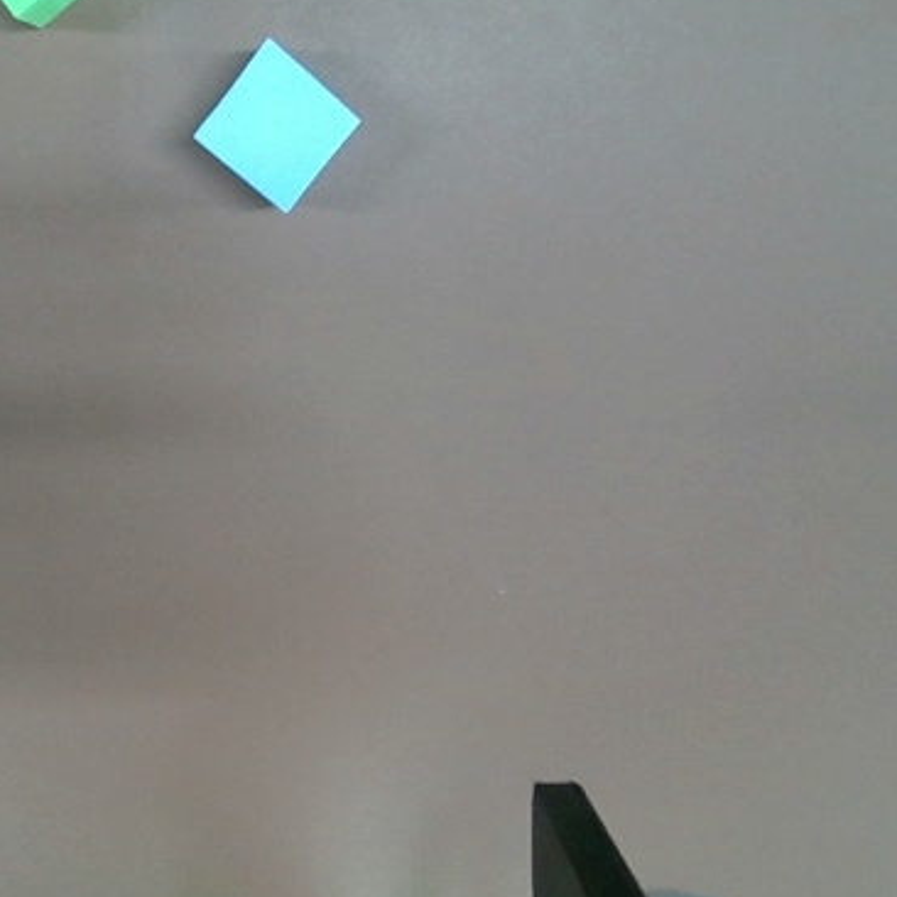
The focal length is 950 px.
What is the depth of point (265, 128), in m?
0.469
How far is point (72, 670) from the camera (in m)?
0.628
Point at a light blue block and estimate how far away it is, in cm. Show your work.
Position in the image: (280, 123)
Opposite edges: (237, 175), (315, 78)
Size in pixels = sqrt((315 - 237)**2 + (175 - 78)**2) = 124 px
Real size ~ 6.1 cm
Depth = focal length * real size / size in pixels = 950 * 6.1 / 124 = 46.7 cm
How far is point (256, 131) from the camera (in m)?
0.469
